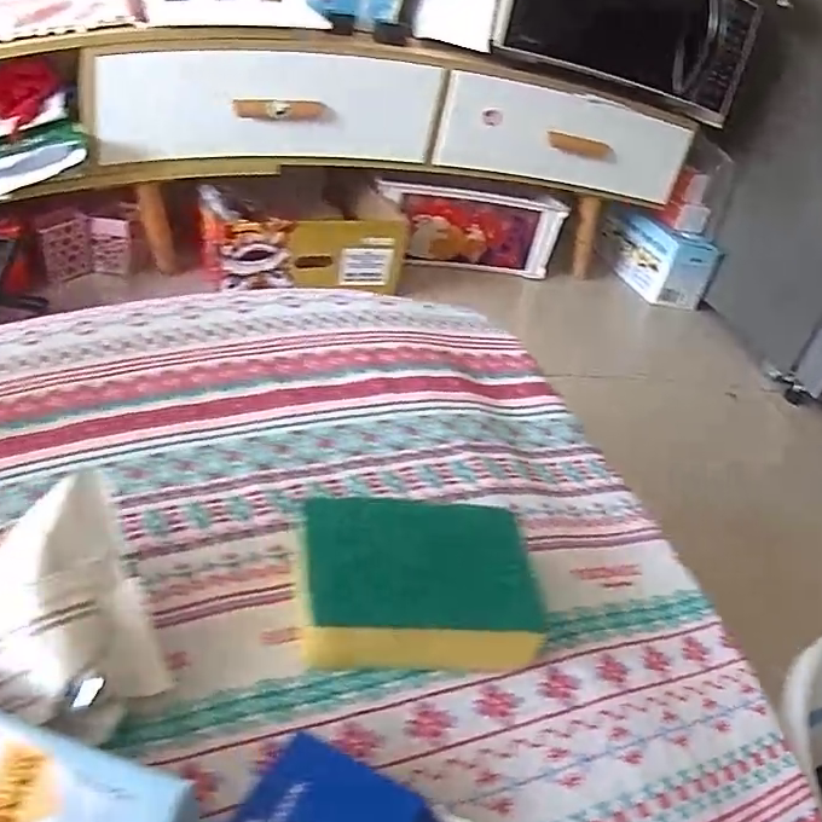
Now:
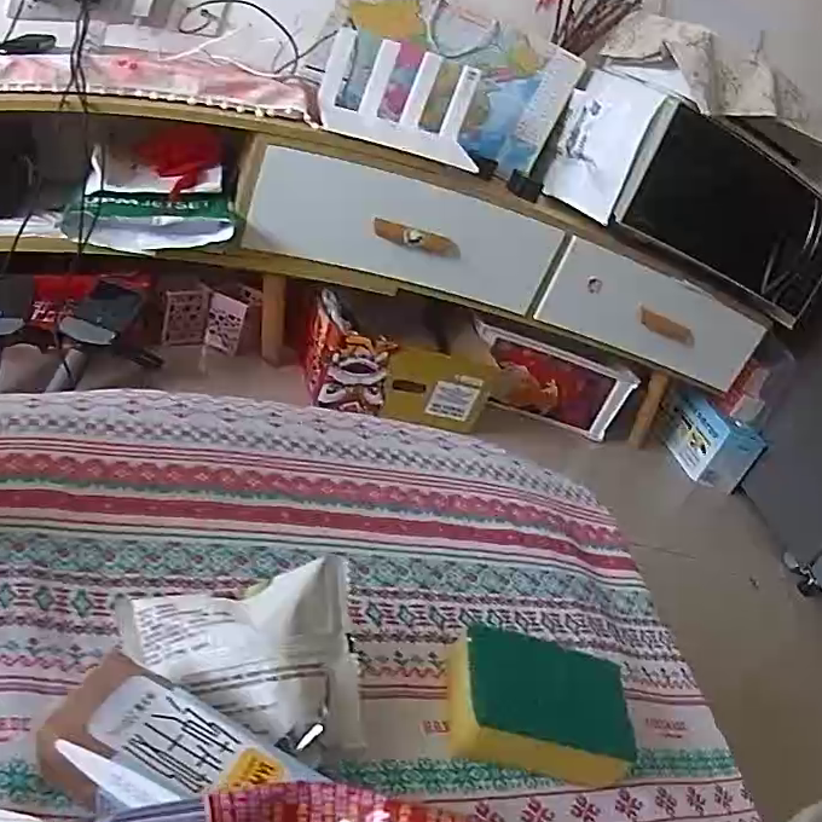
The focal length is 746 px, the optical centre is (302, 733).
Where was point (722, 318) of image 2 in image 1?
[640, 127]
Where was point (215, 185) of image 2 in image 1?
[58, 112]
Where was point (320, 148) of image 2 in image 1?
[153, 45]
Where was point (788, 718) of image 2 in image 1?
[796, 537]
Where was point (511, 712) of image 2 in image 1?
[356, 601]
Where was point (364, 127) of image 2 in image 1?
[198, 13]
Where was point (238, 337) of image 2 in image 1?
[128, 256]
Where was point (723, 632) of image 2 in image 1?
[708, 455]
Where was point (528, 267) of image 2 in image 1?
[414, 113]
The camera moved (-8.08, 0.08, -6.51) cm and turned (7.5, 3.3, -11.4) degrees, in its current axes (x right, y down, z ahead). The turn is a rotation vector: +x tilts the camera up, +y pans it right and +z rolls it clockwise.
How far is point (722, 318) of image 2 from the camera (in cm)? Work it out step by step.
Same point in image 1: (640, 127)
Lens distortion: too large to triangulate
Estimated depth ≈ 102.0 cm
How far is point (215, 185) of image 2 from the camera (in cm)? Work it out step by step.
Same point in image 1: (58, 112)
Lens distortion: too large to triangulate
Estimated depth ≈ 82.3 cm
